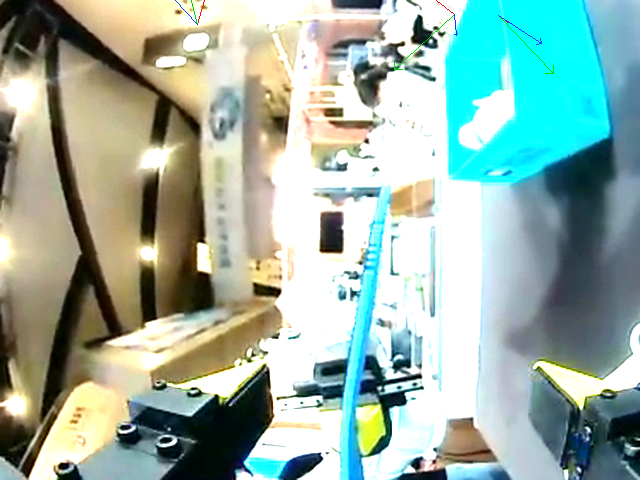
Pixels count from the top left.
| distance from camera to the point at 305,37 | 18.8 ft |
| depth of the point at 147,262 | 23.0 ft |
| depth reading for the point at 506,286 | 2.3 ft |
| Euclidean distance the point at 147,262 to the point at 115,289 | 3.4 ft |
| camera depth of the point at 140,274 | 22.4 ft |
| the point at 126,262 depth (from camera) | 21.2 ft |
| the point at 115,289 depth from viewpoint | 20.2 ft |
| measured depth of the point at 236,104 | 22.0 ft |
